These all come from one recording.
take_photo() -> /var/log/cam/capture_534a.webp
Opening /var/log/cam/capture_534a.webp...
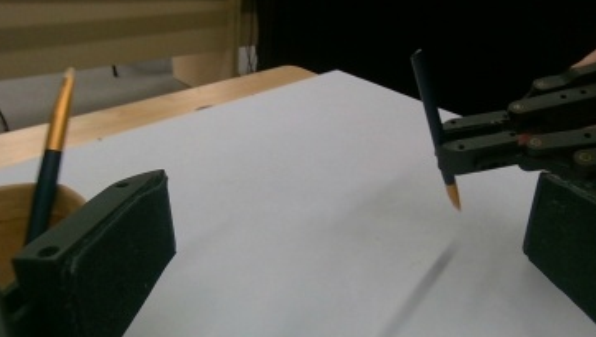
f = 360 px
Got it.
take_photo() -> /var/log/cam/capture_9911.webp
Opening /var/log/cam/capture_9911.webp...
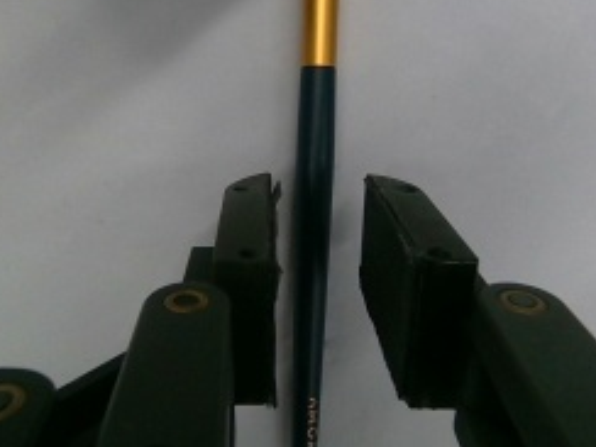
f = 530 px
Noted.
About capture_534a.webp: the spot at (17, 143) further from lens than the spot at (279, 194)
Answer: Yes
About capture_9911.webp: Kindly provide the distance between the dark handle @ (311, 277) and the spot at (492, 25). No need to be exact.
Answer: ~7 cm
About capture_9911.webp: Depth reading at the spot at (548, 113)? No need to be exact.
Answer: That's 12 cm.
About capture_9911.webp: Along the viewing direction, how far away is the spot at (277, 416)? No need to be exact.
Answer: 13 cm or so.
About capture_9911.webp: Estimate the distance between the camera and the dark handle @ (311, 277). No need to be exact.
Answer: That's 12 cm.
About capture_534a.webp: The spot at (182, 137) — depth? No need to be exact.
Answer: The camera is 37 cm from the spot at (182, 137).
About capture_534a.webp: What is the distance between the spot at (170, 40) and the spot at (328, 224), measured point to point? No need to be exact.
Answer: They're about 159 cm apart.
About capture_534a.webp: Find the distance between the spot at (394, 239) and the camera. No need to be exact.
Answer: Roughly 28 cm.
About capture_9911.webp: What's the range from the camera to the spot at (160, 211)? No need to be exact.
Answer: About 12 cm.
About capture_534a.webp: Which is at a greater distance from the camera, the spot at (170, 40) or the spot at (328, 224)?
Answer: The spot at (170, 40) is further.
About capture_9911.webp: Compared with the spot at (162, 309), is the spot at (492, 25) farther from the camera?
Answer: Yes
